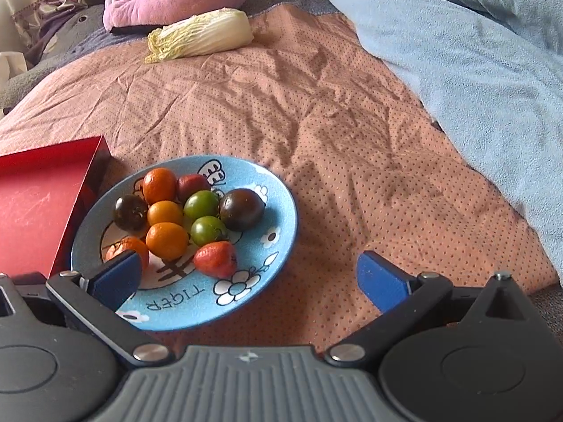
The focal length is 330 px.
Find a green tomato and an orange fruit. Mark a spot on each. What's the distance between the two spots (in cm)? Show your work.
Green tomato: at (207, 229), depth: about 26.9 cm
Orange fruit: at (167, 239), depth: about 26.6 cm
Gap in the image plane: about 3.4 cm
Depth gap = 26.9 - 26.6 = 0.3 cm
Total distance = sqrt(gap in the image plane^2 + depth gap^2) = sqrt(3.4^2 + 0.3^2) = 3.4 cm
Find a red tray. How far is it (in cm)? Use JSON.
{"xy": [29, 200], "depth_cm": 35.2}
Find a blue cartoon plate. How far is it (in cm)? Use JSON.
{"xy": [175, 297], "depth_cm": 24.7}
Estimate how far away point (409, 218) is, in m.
0.26
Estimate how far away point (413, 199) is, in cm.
27.5
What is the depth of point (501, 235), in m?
0.22
